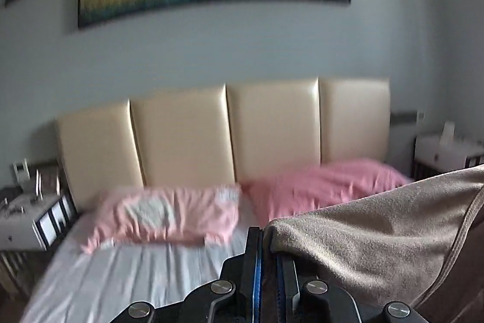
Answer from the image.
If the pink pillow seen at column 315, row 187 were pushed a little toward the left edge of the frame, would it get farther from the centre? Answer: no
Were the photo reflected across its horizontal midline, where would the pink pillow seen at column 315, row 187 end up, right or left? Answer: right
